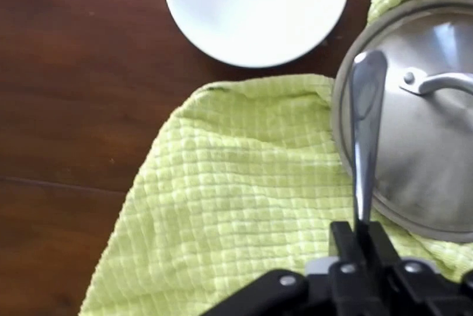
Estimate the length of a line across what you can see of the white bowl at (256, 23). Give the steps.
Real size ≈ 11.5 cm
Edge pixels: (179, 28), (333, 28)
Size in pixels = 333 - 179 = 154 px
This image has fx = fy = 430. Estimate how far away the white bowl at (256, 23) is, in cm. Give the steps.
Depth = focal length · real size / size in pixels = 430 · 11.5 / 154 = 32.1 cm
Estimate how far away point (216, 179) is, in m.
0.310
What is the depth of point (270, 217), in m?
0.316
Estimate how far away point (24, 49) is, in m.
0.352
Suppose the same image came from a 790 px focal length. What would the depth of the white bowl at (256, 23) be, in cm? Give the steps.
Depth = focal length · real size / size in pixels = 790 · 11.5 / 154 = 59.0 cm
